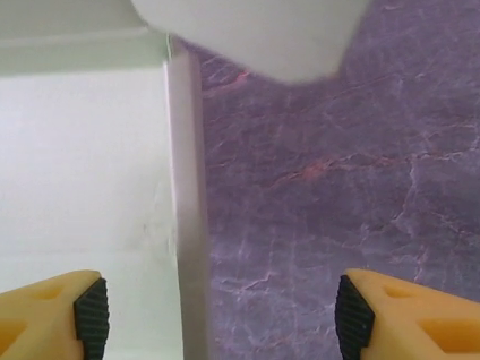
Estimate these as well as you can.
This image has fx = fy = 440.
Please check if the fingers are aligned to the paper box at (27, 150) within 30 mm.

No.

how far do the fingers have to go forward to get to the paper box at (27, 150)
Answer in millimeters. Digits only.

48

